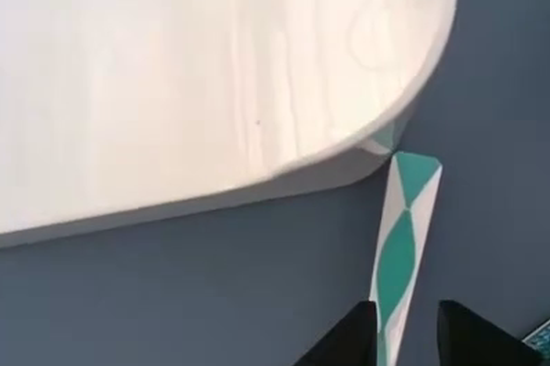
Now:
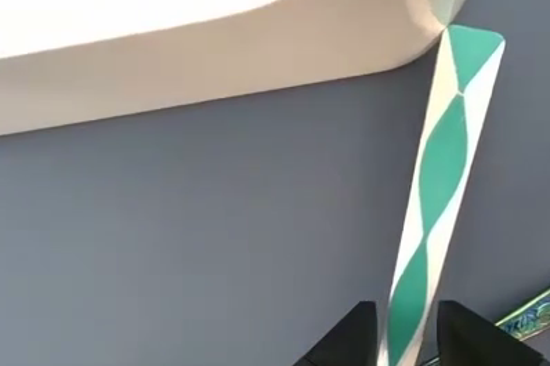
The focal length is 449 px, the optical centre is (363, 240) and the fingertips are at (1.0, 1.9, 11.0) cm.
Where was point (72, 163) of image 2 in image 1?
[94, 264]
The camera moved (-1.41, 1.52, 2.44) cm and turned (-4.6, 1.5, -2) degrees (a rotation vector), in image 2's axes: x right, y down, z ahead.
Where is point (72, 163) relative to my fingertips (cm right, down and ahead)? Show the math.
In image 1: (94, 264)
Lens distortion: small
Without the rotation = (94, 264) rotated by (4.6, -1.5, 2) degrees = (78, 218)
Disparity in y = 218 - 163 = 55 px
Pixels from centre = 218 - 240 = -22 px
Depth = (focal length × move down - pixels from centre × move ahead) / disparity = (449 × 1.52 - (-22) × 2.44) / 55 = (682.48 - (-53.68)) / 55 = 736.16 / 55 = 13.4 cm
Right of the camera = (x - centre x) × depth / focal length = (72 - 363) × 13.4 / 449 = -8.7 cm
Down from the camera = (y - centre y) × depth / focal length = (163 - 240) × 13.4 / 449 = -2.3 cm
Offset = (right, down, depth) - fingertips = (-8.7, -2.3, 13.4) - (1.0, 1.9, 11.0) = (-9.7, -4.2, 2.4) cm
Between the fingers? no
